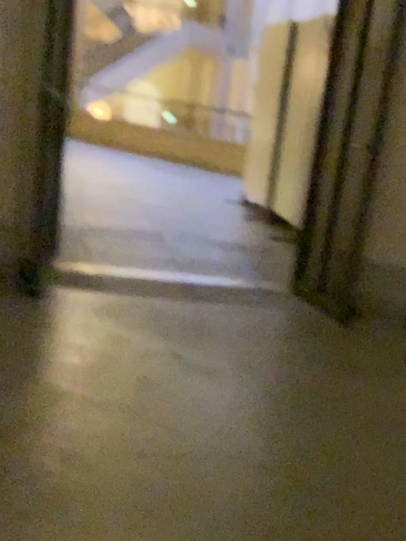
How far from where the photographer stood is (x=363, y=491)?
2.72 meters

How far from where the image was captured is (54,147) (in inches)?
181

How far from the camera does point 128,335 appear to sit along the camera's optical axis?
412cm

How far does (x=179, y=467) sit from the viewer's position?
8.95 ft

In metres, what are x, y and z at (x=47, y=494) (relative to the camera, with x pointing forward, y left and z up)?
(2.44, 0.45, -0.65)

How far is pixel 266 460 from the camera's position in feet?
9.45

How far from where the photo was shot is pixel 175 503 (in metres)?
2.49

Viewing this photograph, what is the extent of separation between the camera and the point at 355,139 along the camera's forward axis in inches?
193

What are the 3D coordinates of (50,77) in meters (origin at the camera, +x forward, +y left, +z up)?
(4.55, 0.79, 1.01)

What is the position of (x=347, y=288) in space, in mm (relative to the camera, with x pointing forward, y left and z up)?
(4938, -858, -104)

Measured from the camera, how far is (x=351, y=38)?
4962mm

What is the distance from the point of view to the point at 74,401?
3163mm
